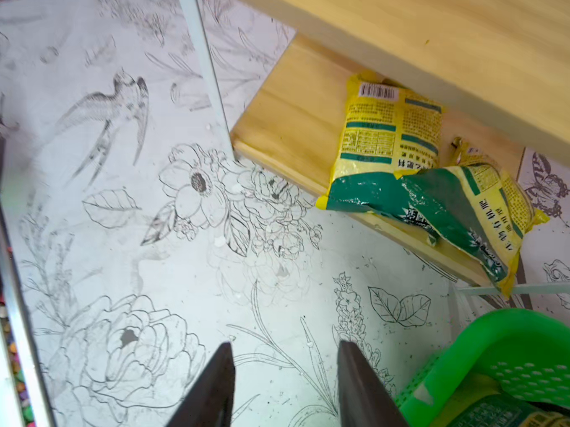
- Which one is farther, camera-wise: the barcode seen at (378, 92) or the surface at (488, 208)?
= barcode seen at (378, 92)
- Find which of the surface at (38, 374) and the surface at (92, 172) lies farther from the camera.
= surface at (92, 172)
- The surface at (128, 286) is how far from the camera, in centimetres? Number only.
= 28.3
- Not the pixel distance, the real one: how far is the barcode seen at (378, 92) from the surface at (38, 374), in centimetres? Number only.
= 39.9
- Is the surface at (119, 384) less than 20 cm from the camera? (Y/N)
= N.
